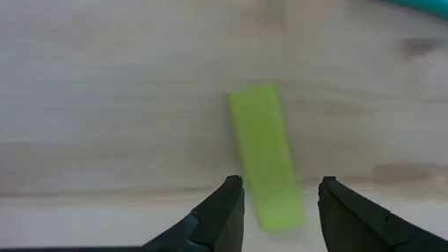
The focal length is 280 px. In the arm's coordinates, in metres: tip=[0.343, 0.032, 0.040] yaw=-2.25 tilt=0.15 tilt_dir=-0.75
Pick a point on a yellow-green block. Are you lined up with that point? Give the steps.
Yellow-green block: at (272, 185)
Where the gripper would land: (275, 162)
Offset right in the image ≈ -0.001 m
Offset up in the image ≈ -0.013 m
Image right, in the arm's axes = (cos(yaw), sin(yaw)) = (cos(-2.25), sin(-2.25)) = (-0.628, -0.778)
Image up, in the arm's axes = (-sin(yaw), cos(yaw)) = (0.778, -0.628)
Move = offset right * image right + offset up * image up = -0.001 * (-0.628, -0.778) + (-0.013) * (0.778, -0.628) = (-0.009, 0.009) m
Goal = tip + move = (0.343, 0.032) + (-0.009, 0.009) = (0.334, 0.041) m
Length of the move = sqrt((-0.009)^2 + 0.009^2) = 0.013 m
Lined up (within 0.02 m)? 0.013 < 0.02, so yes
